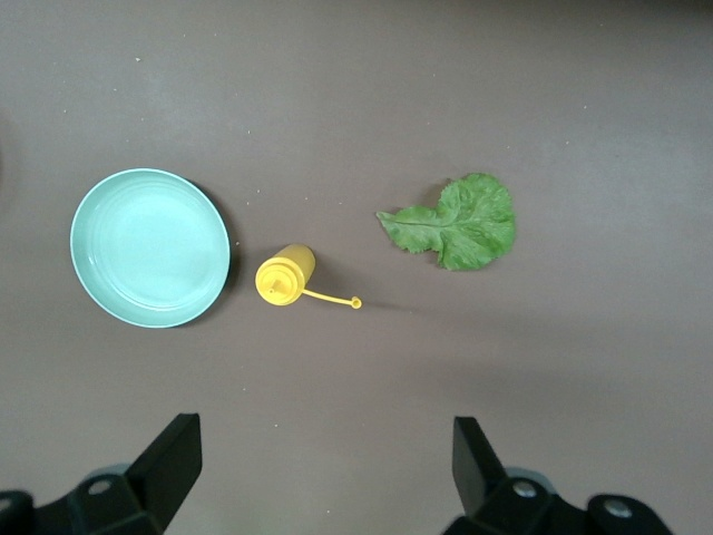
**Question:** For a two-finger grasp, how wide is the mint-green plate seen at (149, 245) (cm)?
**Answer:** About 19.9 centimetres

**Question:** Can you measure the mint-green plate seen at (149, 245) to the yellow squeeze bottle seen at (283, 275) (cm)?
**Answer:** About 24.5 centimetres

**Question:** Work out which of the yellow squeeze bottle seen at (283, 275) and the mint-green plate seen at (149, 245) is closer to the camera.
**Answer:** The yellow squeeze bottle

